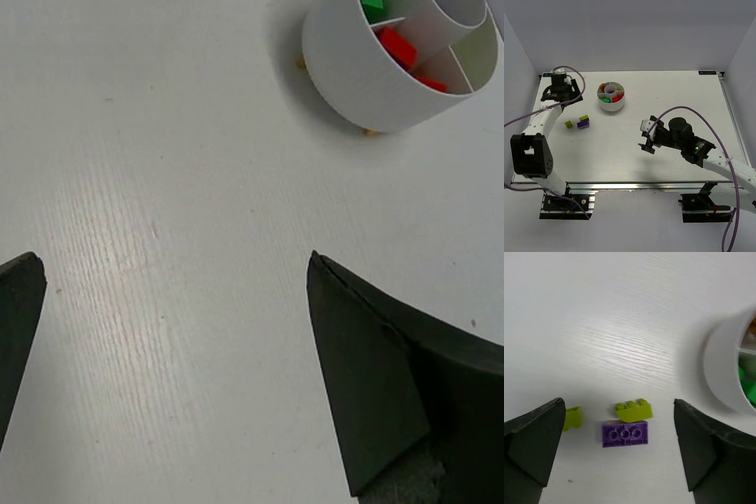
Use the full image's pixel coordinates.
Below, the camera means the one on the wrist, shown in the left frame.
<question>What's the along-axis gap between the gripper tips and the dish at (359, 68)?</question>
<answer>24.2 centimeters.</answer>
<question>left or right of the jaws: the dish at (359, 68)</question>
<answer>Right.</answer>
